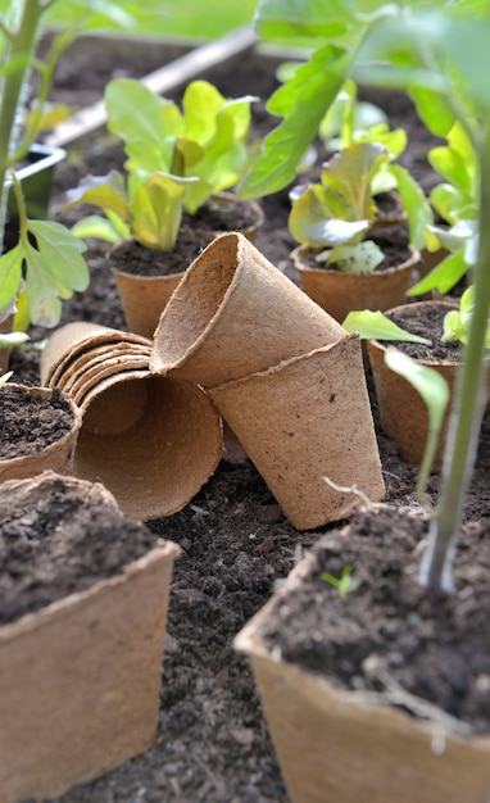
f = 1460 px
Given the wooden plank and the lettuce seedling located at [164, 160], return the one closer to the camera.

The lettuce seedling

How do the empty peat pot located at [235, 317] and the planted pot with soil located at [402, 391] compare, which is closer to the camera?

The empty peat pot

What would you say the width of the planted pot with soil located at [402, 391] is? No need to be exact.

8 centimetres

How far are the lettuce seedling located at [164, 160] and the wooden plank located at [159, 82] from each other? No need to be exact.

40 centimetres

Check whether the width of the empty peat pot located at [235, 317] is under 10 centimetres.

Yes

